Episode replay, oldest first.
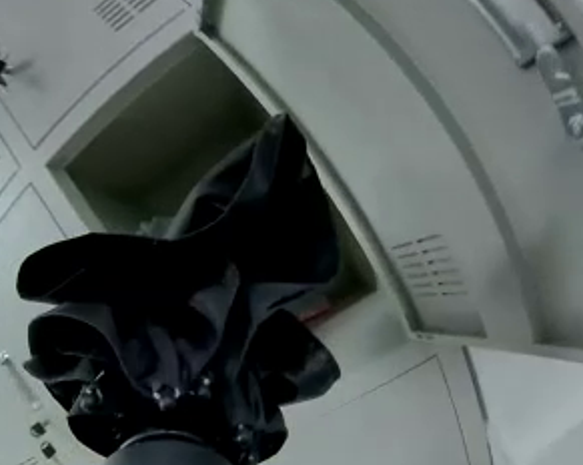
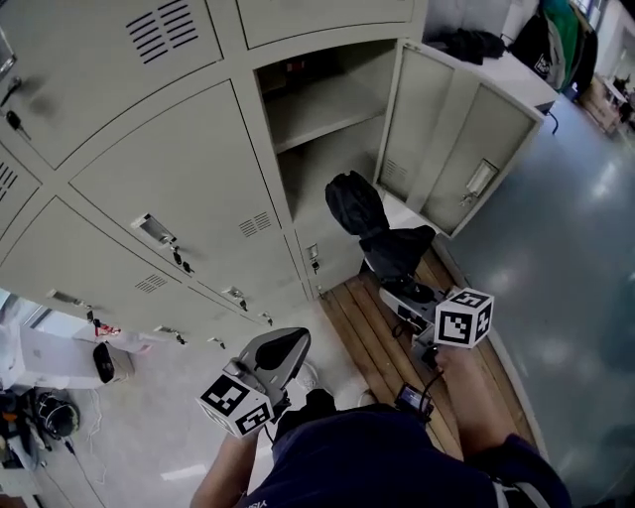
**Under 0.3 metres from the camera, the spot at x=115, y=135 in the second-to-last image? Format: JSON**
{"value": false}

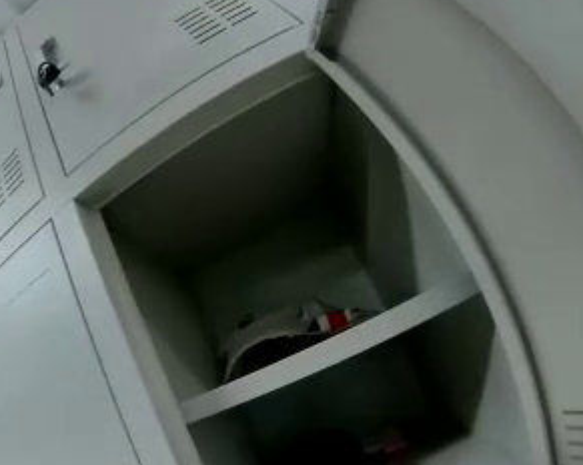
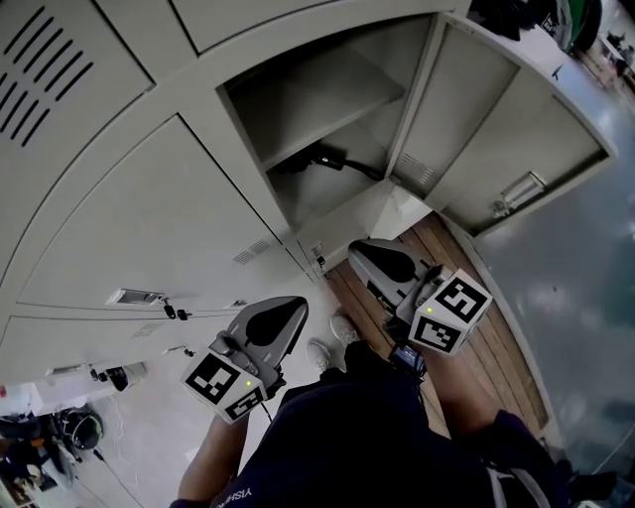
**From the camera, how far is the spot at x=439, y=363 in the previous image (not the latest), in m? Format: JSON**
{"value_m": 0.417}

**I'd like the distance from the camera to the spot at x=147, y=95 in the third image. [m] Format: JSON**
{"value_m": 0.263}

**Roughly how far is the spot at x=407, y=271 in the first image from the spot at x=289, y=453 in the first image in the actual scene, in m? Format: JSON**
{"value_m": 0.249}

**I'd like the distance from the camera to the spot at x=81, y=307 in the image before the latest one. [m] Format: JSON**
{"value_m": 0.200}

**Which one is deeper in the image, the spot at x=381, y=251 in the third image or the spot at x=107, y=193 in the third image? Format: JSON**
{"value": "spot at x=381, y=251 in the third image"}

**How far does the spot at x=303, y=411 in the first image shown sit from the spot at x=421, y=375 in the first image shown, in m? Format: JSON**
{"value_m": 0.142}

